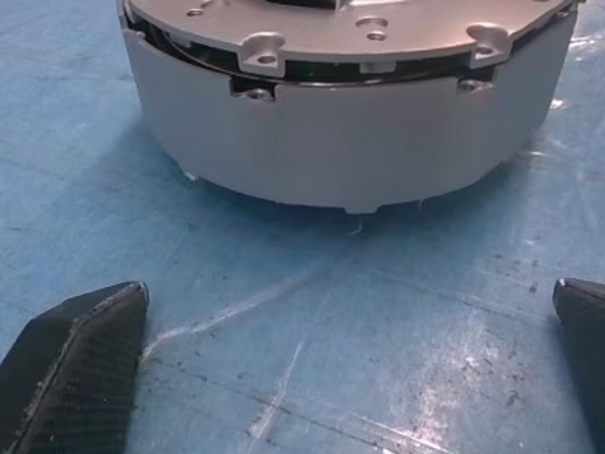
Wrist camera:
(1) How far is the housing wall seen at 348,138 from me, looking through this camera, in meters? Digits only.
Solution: 0.098
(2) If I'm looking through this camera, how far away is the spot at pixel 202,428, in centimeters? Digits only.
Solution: 9.3
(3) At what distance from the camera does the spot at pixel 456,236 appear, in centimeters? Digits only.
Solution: 12.0
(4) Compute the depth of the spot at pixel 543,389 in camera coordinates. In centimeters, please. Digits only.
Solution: 9.6
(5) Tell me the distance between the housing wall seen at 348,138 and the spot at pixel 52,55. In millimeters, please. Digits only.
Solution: 121
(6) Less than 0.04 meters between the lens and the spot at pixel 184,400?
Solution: No
